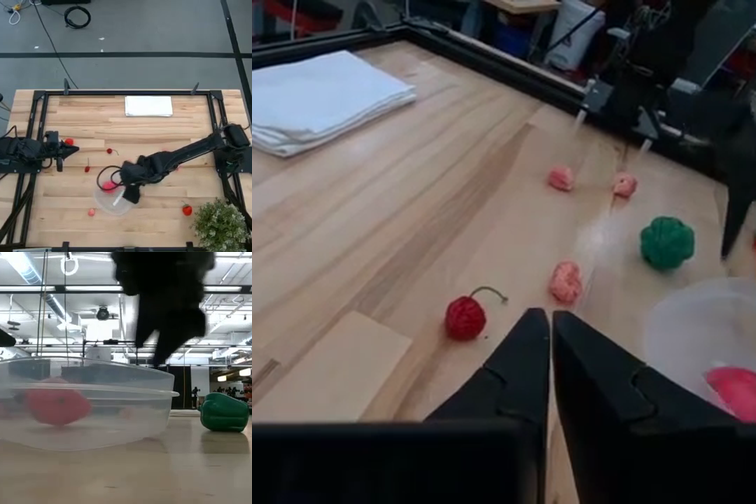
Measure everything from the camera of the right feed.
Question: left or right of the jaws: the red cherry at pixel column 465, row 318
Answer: left

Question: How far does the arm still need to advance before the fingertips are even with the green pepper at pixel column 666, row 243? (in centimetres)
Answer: 29.8 centimetres

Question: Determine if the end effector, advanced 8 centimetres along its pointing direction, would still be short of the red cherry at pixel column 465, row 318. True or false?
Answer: true

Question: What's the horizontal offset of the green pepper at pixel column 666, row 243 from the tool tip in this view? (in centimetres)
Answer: 13.4 centimetres right

